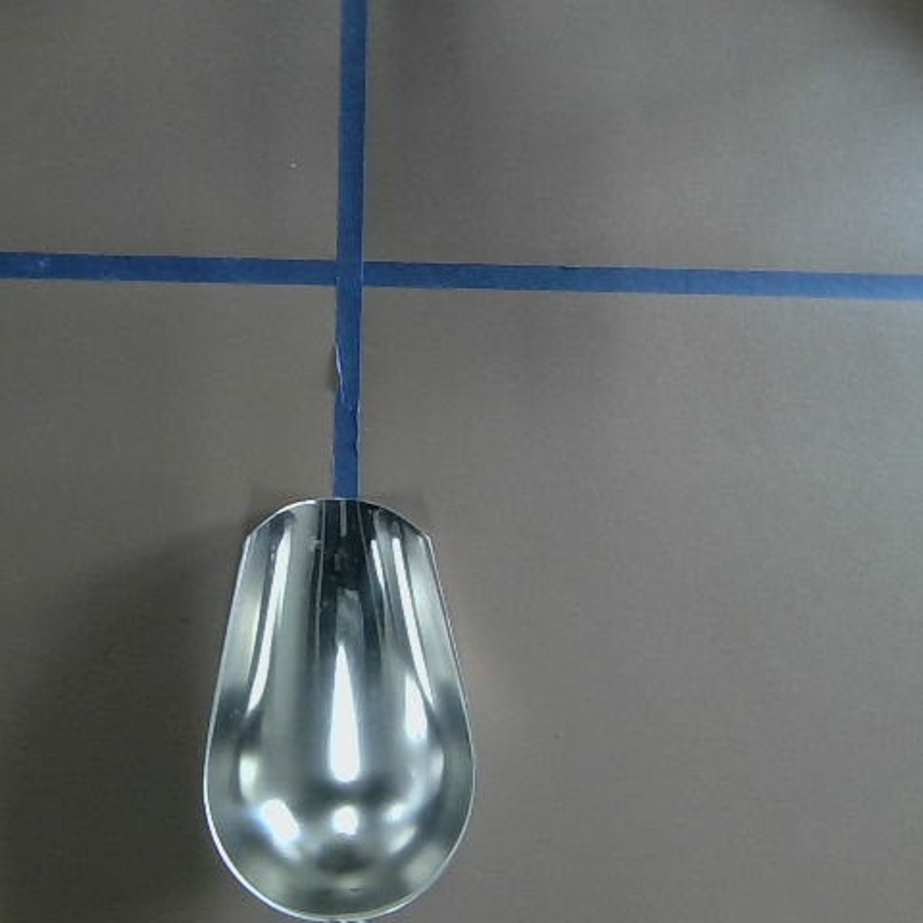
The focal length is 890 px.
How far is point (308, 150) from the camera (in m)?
0.346
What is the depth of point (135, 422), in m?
0.345
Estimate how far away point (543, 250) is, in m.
0.353
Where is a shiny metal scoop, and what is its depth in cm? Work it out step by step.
Pixel: (339, 768)
Opposite edges: (214, 710), (466, 710)
Size in pixels = 466 - 214 = 252 px
Actual size ≈ 9.2 cm
Distance from the camera = focal length × actual size / size in pixels = 890 × 9.2 / 252 = 32.5 cm
